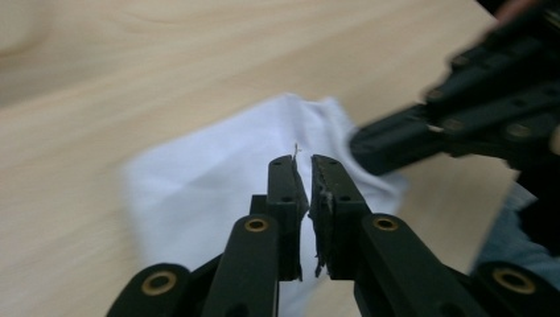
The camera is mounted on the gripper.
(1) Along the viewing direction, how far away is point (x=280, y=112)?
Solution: That's 0.181 meters.
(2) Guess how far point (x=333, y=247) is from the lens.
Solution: 0.071 meters.
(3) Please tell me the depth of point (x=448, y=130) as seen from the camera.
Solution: The camera is 0.116 meters from point (x=448, y=130).
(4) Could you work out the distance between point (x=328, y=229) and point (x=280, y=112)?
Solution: Roughly 0.116 meters in a straight line.
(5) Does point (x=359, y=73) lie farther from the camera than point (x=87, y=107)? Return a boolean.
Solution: True
